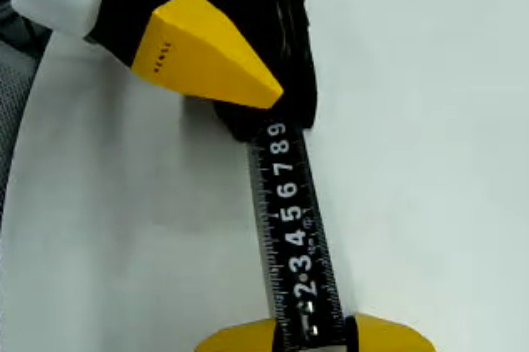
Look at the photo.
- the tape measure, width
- roughly 2.2 centimetres
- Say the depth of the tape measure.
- roughly 10.5 centimetres
